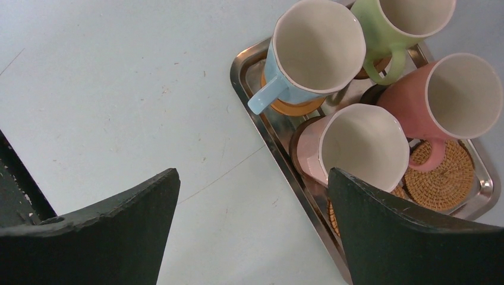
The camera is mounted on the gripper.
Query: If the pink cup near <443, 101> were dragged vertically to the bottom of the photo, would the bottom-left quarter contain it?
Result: no
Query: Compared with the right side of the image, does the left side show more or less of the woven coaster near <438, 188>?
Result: less
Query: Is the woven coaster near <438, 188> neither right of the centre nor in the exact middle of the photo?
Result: no
